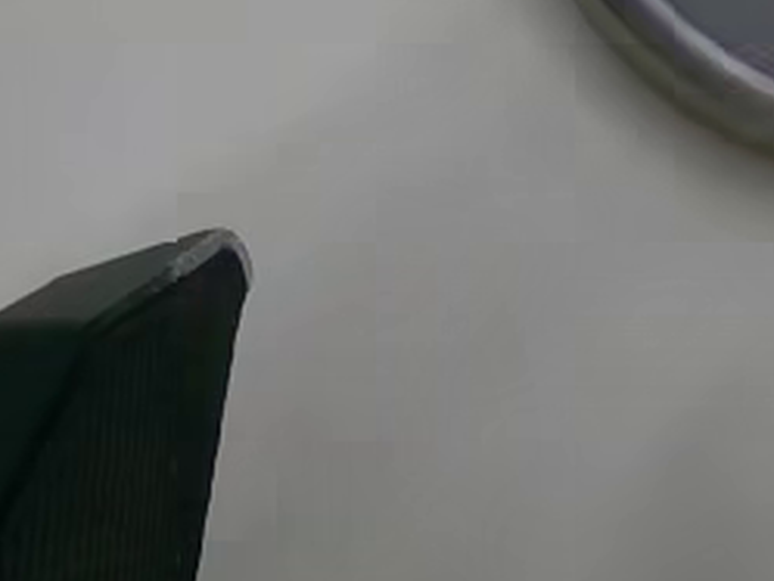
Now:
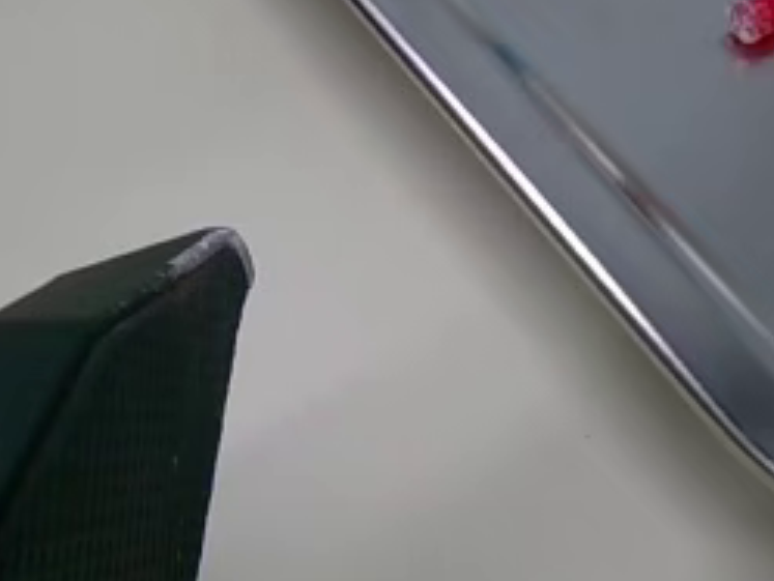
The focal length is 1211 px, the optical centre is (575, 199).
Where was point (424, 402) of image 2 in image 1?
out of view
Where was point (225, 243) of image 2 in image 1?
on the gripper
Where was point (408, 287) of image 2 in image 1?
out of view
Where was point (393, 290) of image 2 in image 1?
out of view
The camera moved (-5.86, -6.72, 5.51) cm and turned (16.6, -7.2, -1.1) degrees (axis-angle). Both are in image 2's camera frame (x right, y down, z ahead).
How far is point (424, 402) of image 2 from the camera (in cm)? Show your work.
Same point in image 1: out of view, so can't triangulate
Depth ≈ 16.8 cm
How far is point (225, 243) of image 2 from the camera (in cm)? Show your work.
Same point in image 1: it moves with the camera, so can't triangulate
Depth ≈ 9.9 cm
